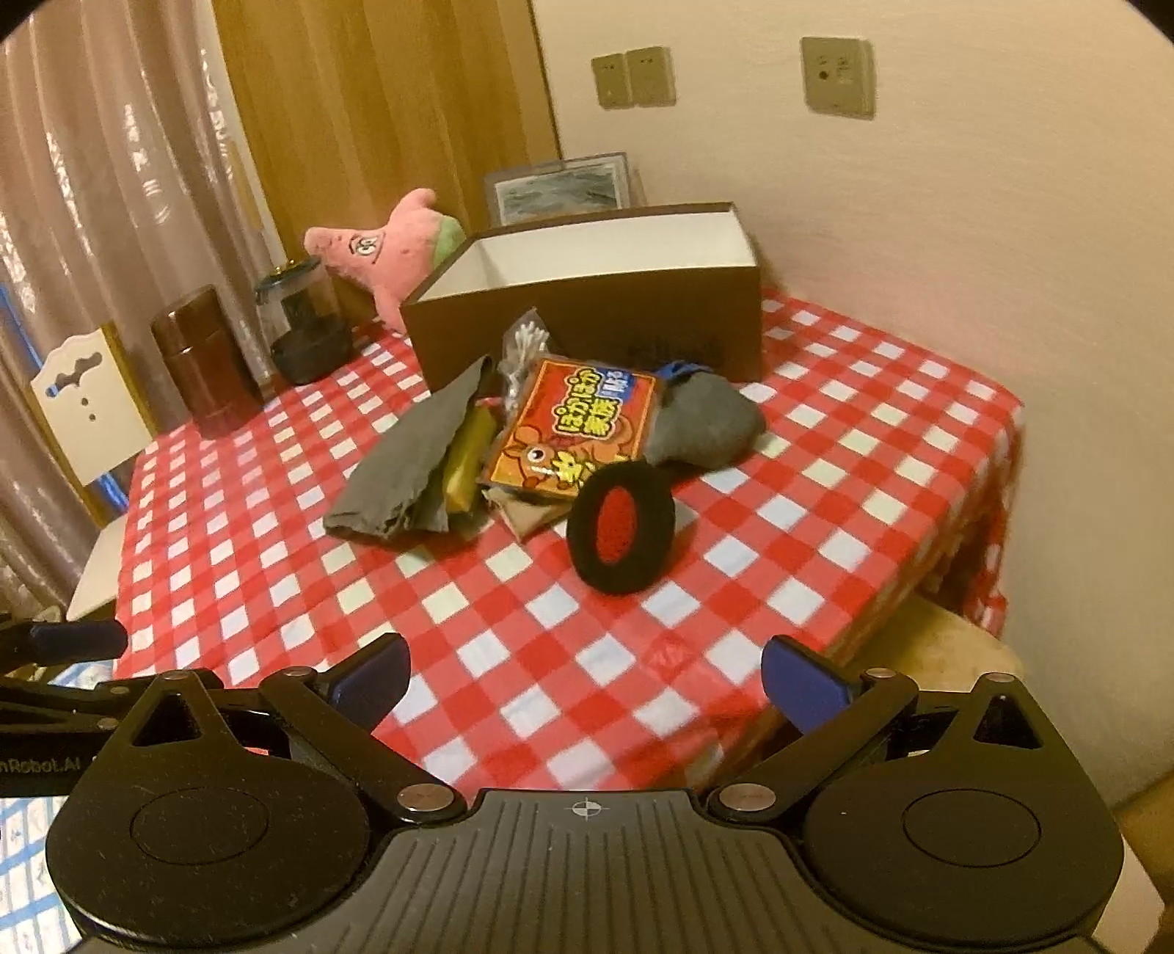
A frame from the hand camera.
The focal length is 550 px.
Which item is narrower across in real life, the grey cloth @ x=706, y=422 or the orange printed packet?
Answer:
the grey cloth
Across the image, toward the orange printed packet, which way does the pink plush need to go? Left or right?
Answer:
right
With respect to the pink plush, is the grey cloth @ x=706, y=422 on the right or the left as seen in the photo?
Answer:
right
